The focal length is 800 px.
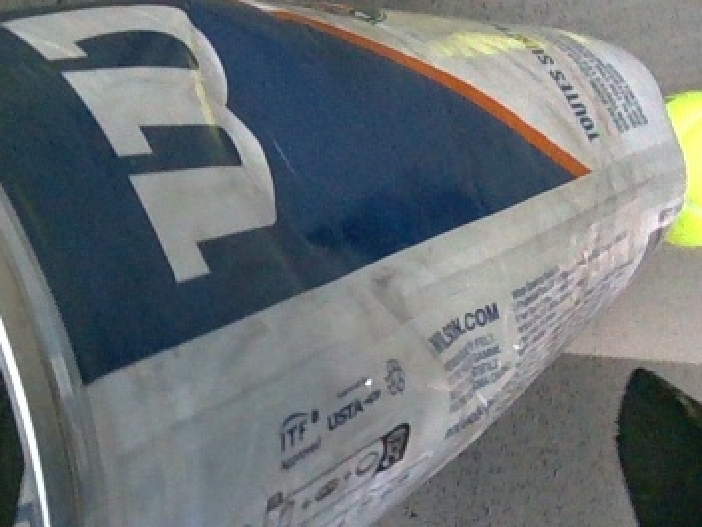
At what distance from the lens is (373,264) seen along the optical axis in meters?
0.10

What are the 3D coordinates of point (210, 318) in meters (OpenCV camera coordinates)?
(-0.014, 0.005, 0.078)

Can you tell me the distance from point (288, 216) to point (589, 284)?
9.2 cm

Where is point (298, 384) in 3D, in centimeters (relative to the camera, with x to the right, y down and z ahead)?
(-0.6, 1.3, 8.5)

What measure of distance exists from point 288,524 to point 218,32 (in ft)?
0.20

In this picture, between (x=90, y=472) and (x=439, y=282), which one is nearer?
(x=90, y=472)

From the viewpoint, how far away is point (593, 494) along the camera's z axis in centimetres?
36.6

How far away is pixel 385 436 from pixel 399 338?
0.040 ft

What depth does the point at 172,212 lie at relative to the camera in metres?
0.08

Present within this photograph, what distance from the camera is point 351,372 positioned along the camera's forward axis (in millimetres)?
93

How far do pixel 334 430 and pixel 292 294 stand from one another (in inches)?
0.64

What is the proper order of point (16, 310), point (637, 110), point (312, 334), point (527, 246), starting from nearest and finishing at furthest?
point (16, 310) < point (312, 334) < point (527, 246) < point (637, 110)

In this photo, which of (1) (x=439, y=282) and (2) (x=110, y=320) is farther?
(1) (x=439, y=282)

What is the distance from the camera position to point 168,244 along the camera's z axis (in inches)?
3.03

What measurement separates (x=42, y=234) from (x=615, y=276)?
14.2 centimetres

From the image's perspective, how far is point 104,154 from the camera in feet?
0.25

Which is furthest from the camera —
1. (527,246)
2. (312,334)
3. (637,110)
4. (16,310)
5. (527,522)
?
(527,522)

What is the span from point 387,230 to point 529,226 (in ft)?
0.13

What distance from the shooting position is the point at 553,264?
0.478 ft

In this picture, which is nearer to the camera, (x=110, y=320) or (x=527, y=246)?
(x=110, y=320)

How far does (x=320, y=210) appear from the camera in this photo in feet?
0.32

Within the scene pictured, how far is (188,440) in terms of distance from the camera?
0.240 feet

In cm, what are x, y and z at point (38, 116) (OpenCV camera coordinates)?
(-3.0, -1.4, 7.4)
